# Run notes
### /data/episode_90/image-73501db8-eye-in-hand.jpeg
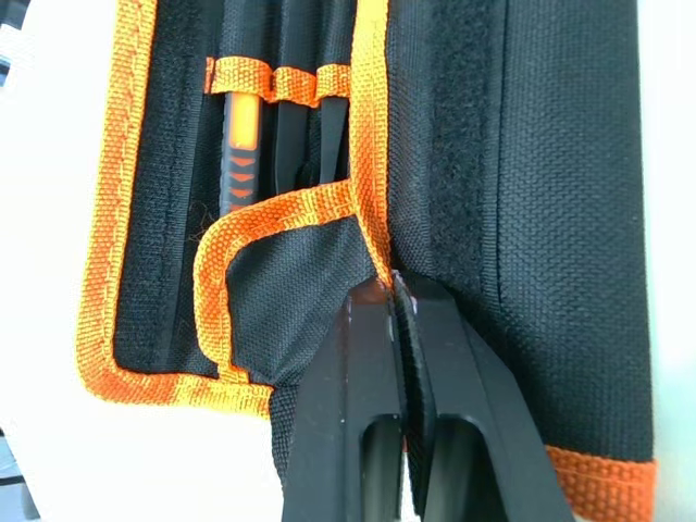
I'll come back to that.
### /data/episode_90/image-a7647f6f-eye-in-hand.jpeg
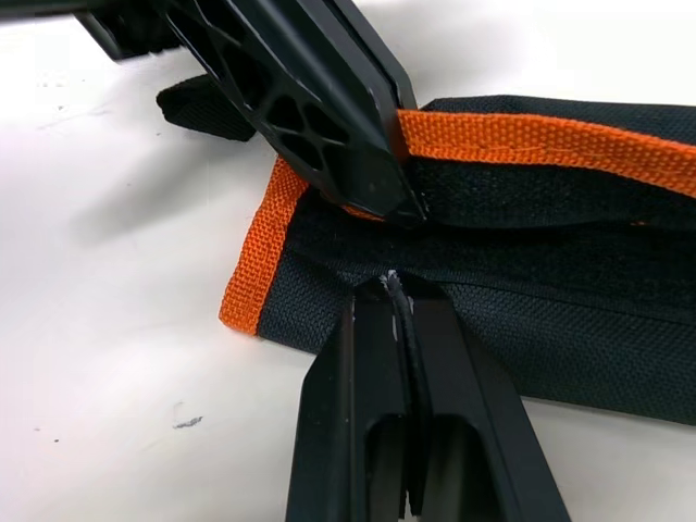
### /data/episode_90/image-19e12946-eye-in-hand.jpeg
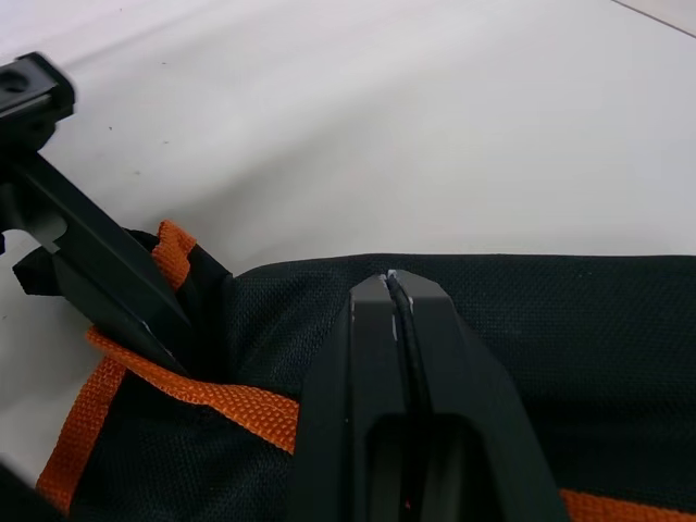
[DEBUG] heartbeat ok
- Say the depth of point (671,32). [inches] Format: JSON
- {"answer_in": 6.9}
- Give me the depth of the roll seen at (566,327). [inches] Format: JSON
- {"answer_in": 3.9}
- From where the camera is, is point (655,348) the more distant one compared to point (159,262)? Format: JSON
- {"answer": false}
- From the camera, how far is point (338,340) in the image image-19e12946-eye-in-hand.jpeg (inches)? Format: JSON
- {"answer_in": 2.8}
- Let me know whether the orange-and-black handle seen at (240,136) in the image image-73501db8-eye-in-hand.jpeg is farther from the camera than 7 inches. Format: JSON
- {"answer": false}
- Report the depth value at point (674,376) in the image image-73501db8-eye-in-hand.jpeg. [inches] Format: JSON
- {"answer_in": 2.8}
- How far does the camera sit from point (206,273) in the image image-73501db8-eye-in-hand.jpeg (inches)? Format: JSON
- {"answer_in": 4.0}
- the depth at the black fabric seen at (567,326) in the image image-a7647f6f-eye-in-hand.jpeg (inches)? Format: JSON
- {"answer_in": 3.5}
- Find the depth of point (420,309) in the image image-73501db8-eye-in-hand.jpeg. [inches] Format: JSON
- {"answer_in": 3.0}
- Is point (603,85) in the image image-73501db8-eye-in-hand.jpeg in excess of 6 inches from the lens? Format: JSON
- {"answer": false}
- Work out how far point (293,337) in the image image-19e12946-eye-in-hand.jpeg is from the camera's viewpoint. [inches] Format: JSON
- {"answer_in": 4.3}
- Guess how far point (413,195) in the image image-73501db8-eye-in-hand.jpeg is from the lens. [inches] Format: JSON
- {"answer_in": 3.7}
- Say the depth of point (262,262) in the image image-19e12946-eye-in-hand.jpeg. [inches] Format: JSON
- {"answer_in": 5.1}
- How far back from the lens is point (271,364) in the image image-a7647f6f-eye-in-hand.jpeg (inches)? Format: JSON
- {"answer_in": 4.0}
